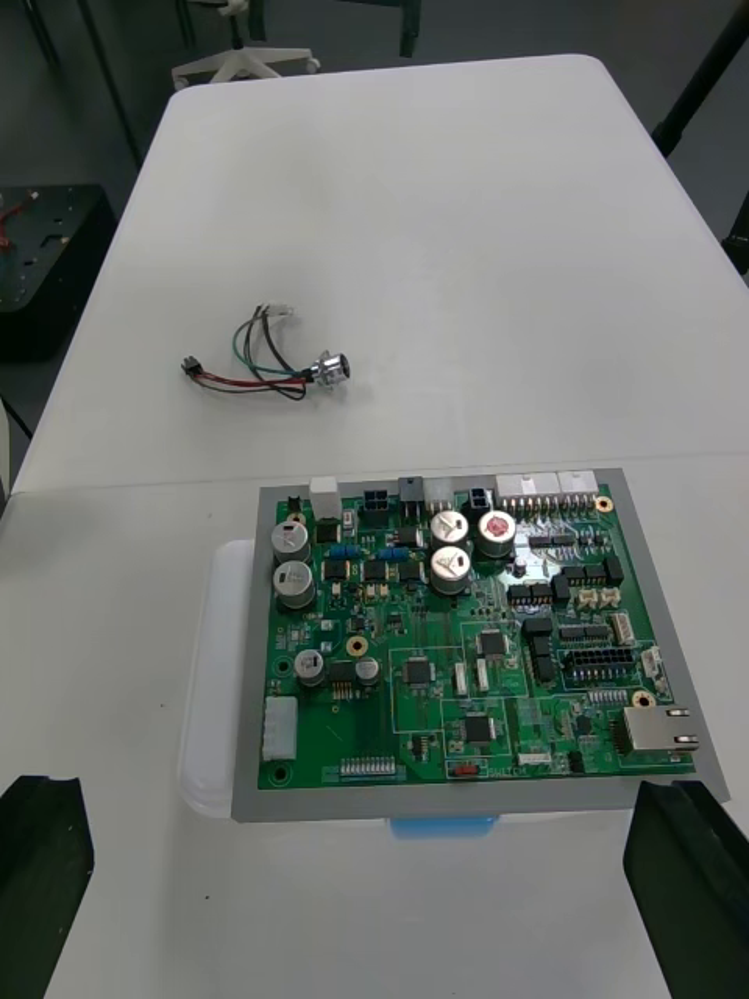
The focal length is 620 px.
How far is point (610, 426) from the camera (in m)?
0.527
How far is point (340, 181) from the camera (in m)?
0.816
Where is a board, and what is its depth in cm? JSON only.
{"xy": [507, 671], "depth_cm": 26.7}
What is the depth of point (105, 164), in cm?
241.0
